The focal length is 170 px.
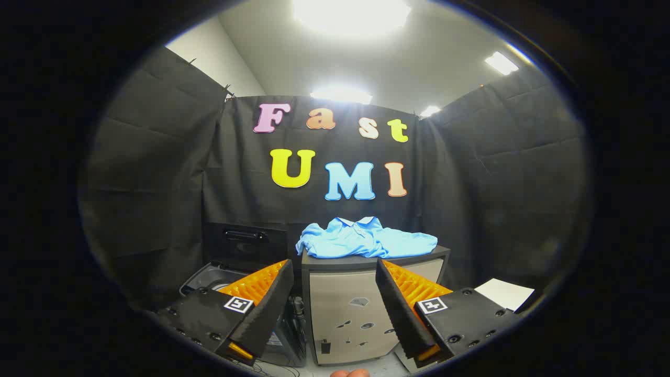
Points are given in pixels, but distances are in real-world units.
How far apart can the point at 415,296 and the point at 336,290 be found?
0.278 m

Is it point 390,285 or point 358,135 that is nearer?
point 390,285

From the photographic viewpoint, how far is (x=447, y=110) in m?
0.982

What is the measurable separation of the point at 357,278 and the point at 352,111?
1421 mm

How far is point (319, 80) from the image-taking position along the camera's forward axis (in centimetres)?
197.0

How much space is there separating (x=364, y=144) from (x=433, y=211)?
79.2 centimetres

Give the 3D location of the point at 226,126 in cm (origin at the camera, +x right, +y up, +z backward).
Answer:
(-86.8, 61.0, -100.9)

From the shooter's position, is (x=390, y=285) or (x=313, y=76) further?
(x=313, y=76)

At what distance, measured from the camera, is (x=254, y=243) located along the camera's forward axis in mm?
579

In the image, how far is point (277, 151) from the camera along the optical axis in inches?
45.74

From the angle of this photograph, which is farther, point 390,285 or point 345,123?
point 345,123

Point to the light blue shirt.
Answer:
[363, 238]

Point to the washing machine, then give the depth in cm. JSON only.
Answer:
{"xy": [212, 277], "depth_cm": 48.3}

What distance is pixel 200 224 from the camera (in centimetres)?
85.0

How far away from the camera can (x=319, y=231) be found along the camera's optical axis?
1.612 feet

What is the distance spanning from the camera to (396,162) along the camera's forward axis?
50.85 inches

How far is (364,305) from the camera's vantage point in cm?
32.1

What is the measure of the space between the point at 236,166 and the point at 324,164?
644mm

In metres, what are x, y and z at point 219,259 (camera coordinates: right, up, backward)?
(-0.515, -0.316, -0.549)

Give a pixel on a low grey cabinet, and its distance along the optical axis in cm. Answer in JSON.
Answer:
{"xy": [350, 314], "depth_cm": 31.8}
